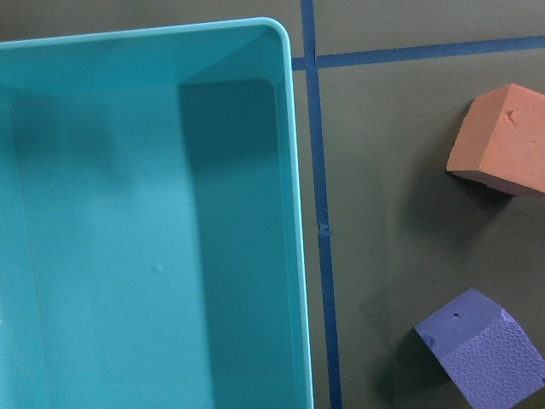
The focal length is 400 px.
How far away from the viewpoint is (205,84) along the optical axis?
32.1 centimetres

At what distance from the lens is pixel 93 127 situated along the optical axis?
0.33 m

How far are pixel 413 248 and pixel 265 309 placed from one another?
13.5 cm

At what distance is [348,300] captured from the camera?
1.105 ft

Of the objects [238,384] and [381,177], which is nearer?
[381,177]

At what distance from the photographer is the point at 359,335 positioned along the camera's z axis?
0.34 metres

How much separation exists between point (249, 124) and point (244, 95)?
0.02 m

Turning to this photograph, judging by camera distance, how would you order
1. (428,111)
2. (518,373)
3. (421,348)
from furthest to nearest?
(421,348) > (428,111) > (518,373)

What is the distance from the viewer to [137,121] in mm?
325

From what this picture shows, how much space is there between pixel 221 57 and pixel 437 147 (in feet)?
0.60

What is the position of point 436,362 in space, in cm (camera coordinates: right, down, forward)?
(14.1, 13.4, 34.0)

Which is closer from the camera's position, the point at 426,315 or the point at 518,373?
the point at 518,373

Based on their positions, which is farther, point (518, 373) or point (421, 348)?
point (421, 348)

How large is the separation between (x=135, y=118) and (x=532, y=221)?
337mm

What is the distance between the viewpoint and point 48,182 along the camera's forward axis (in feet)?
1.09

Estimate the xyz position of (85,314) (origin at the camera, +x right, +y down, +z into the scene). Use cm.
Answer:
(-16.2, 9.4, 34.3)

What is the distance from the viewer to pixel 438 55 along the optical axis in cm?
31.4

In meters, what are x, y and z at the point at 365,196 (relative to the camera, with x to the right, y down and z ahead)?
(0.077, -0.009, 0.327)

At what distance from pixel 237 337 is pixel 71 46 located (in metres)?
0.25

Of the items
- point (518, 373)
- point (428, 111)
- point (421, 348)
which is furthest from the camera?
point (421, 348)

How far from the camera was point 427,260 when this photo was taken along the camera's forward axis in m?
0.33

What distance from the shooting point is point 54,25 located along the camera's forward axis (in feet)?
1.05

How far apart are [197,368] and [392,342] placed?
6.70 inches
